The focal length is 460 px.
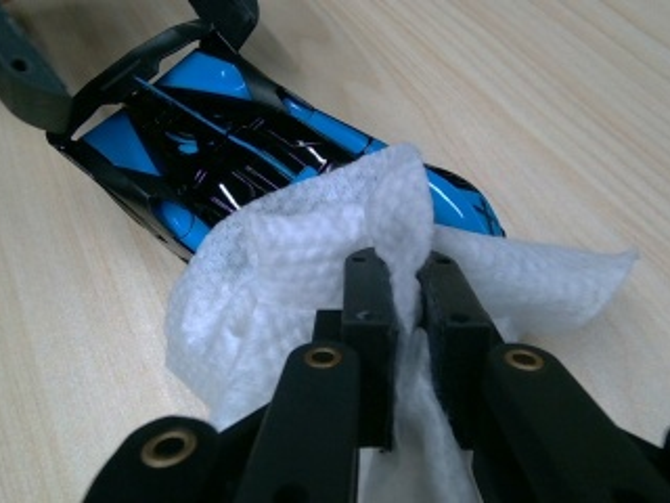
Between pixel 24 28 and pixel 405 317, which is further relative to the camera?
pixel 24 28

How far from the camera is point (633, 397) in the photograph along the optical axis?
0.120 m

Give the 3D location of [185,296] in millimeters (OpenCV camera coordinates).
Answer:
(-32, 10, 100)

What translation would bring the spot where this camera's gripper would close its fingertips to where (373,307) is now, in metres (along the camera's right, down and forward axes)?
(-0.006, 0.003, -0.035)

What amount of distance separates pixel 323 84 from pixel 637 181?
0.124 metres

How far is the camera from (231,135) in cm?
14.4

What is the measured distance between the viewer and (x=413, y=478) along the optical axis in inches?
3.05

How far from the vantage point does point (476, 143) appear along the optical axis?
16.7cm

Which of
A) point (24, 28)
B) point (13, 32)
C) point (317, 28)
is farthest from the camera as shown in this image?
point (24, 28)

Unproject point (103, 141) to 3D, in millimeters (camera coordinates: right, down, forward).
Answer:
(-73, -35, 145)

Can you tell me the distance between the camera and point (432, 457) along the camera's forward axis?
0.076 meters

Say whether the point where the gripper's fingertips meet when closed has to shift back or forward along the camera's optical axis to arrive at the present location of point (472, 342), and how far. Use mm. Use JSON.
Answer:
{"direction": "back", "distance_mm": 40}

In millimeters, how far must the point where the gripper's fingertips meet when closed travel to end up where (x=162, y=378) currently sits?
75

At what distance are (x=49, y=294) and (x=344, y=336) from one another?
0.126m

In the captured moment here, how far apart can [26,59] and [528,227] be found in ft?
0.491

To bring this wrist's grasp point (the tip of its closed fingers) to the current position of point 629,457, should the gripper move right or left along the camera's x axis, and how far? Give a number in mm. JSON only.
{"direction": "right", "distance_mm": 19}

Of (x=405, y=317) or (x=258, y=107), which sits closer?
(x=405, y=317)

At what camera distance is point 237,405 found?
9.2 cm

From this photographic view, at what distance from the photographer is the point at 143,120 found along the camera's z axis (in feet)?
0.487

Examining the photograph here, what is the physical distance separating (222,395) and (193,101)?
9.9cm

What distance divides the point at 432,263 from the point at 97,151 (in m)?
0.111

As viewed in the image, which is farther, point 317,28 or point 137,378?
point 317,28

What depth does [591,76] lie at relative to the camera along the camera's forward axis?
0.177m

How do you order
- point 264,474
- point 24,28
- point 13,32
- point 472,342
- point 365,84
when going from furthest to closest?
point 24,28 > point 365,84 > point 13,32 > point 472,342 > point 264,474

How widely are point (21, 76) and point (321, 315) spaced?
96 mm

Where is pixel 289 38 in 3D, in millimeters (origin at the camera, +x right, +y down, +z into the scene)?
(-20, -96, 206)

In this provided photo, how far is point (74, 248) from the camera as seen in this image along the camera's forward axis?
162mm
